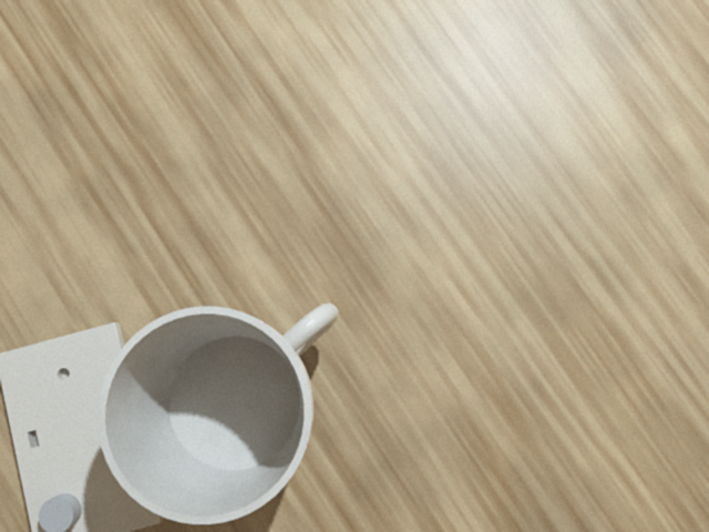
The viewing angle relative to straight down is 7°.
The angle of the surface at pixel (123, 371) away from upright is 1°.
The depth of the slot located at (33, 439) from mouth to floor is 7 millimeters.
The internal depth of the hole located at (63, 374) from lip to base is 6 millimeters.
